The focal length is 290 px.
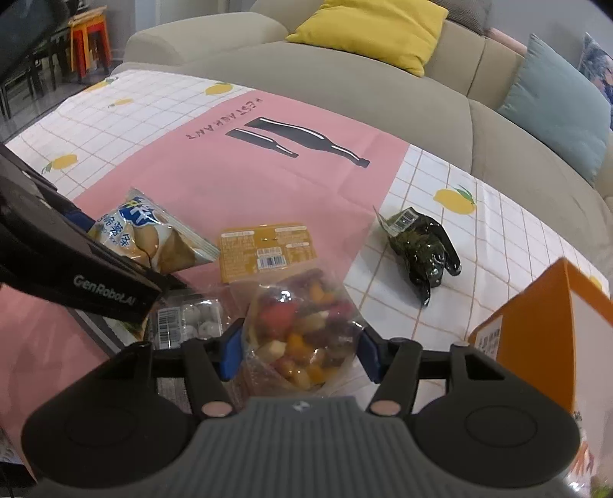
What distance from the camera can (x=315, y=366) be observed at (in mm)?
121

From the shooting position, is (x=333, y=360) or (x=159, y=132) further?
(x=159, y=132)

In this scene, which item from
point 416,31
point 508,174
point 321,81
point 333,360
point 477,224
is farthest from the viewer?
point 416,31

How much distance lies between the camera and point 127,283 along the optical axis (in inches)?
3.82

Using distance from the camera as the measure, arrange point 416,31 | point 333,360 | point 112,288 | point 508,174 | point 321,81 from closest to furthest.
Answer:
point 112,288 → point 333,360 → point 508,174 → point 321,81 → point 416,31

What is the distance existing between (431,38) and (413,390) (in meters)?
1.024

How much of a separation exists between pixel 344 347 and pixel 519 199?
0.471 metres

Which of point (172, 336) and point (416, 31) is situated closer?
point (172, 336)

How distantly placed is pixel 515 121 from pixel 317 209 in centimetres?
89.1

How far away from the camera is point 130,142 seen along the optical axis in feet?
1.023

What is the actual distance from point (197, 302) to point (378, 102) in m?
0.496

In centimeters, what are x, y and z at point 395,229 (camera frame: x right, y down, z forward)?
(8.6, -2.7, 25.9)

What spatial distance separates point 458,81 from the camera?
30.31 inches

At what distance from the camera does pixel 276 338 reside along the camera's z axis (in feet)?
0.405

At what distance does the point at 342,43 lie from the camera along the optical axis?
2.229 ft

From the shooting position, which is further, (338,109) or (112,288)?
(338,109)

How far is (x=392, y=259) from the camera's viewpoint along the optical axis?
0.251 m

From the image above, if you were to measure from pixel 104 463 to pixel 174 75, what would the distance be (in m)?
0.671

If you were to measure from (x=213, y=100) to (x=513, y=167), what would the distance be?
582 mm

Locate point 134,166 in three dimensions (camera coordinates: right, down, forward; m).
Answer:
(-0.196, -0.107, 0.281)

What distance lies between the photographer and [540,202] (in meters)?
0.394

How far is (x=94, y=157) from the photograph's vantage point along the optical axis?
0.287 metres

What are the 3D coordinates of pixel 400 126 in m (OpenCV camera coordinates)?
(0.170, -0.229, 0.442)
